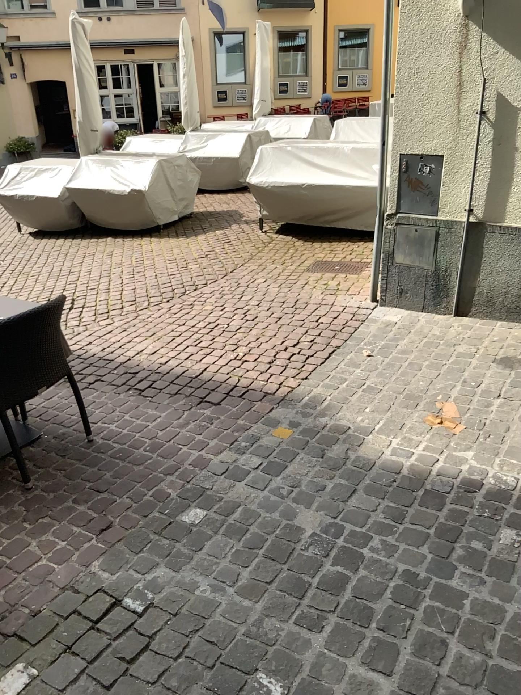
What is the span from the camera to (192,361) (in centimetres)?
386

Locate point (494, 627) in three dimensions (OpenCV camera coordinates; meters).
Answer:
(0.74, 0.90, 1.82)

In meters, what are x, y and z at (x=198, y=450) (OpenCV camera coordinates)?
(-0.30, 0.55, 2.87)

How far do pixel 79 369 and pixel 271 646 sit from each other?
8.21ft

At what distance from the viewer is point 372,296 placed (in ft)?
14.6

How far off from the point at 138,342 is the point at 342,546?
2.46 metres

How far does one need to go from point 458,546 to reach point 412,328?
2120 mm

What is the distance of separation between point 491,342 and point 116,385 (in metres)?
2.39

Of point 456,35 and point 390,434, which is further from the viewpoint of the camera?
point 456,35

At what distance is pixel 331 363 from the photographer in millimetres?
3666

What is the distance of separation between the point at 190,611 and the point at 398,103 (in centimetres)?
328

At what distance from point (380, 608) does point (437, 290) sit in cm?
266

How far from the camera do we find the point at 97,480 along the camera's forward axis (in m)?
2.67

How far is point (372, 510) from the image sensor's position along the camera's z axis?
2359 mm

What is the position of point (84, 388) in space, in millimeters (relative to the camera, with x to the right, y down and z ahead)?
(-1080, 298, 3572)

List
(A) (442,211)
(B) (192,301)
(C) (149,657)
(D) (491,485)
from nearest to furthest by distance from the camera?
1. (C) (149,657)
2. (D) (491,485)
3. (A) (442,211)
4. (B) (192,301)

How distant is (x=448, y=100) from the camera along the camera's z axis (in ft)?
11.9

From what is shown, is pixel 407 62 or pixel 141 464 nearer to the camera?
pixel 141 464

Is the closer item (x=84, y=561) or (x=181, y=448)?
(x=84, y=561)

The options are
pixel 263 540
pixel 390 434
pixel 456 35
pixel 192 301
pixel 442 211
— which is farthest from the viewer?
pixel 192 301

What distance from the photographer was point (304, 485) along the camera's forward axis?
254 centimetres

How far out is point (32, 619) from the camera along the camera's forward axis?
1934 millimetres

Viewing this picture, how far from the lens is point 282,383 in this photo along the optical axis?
3.49m
